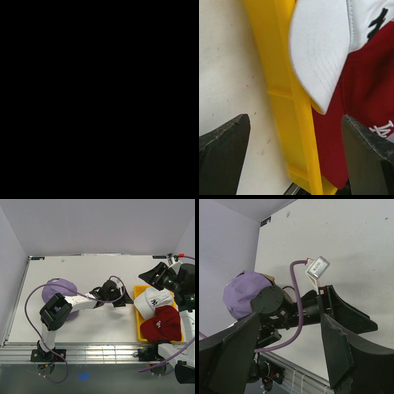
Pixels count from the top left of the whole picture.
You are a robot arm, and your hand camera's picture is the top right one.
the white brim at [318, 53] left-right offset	Right by 0.02 metres.
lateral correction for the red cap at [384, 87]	Right.
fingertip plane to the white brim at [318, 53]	0.06 metres.
